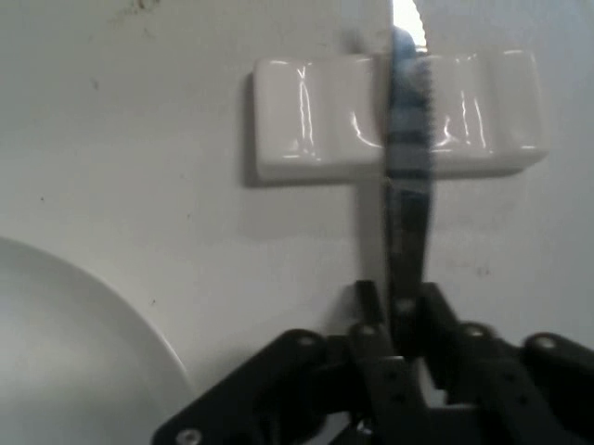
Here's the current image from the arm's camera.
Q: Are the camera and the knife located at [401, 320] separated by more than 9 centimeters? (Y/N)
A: Y.
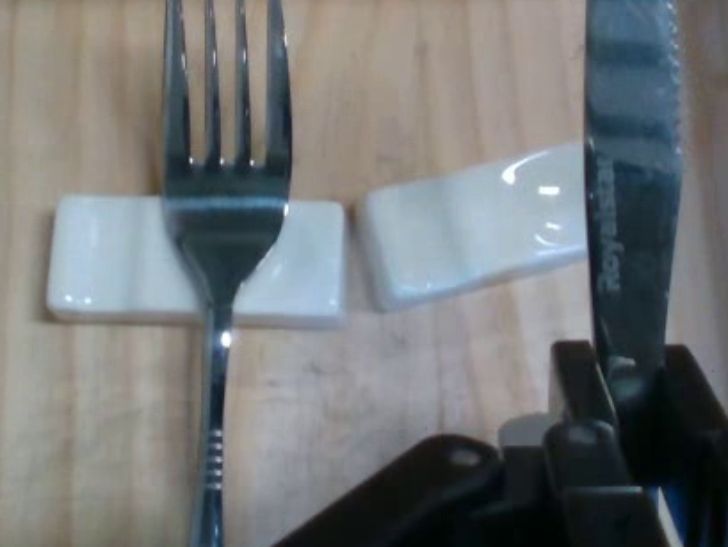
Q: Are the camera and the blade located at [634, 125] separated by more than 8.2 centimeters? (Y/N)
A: Y.
